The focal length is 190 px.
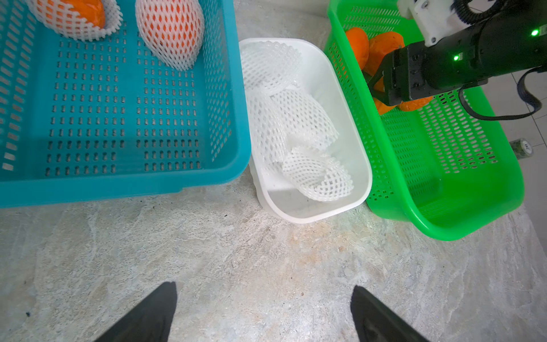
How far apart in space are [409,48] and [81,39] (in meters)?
0.424

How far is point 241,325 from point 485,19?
422mm

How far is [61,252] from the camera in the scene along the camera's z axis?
7.77 inches

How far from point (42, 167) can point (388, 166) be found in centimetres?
40.1

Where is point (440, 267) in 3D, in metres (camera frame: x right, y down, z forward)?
(0.310, 0.145, 0.336)

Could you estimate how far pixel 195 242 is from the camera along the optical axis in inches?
9.29

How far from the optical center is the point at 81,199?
13.2cm

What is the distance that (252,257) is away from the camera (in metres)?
0.250

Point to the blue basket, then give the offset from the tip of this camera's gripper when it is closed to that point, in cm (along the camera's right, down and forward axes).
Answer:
(118, 183), offset (-10.8, -4.8, 4.5)

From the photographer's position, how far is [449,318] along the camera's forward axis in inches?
12.36

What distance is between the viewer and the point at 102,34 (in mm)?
235

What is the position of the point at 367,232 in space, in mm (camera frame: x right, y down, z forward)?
(167, 81, 311)

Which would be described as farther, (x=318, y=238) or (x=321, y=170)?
(x=318, y=238)

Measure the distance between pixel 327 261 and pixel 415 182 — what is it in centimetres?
24.0

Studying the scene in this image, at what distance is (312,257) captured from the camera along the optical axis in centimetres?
27.4

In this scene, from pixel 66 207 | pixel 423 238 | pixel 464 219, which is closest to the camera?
pixel 66 207

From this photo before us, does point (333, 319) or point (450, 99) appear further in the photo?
point (450, 99)

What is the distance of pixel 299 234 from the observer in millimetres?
277
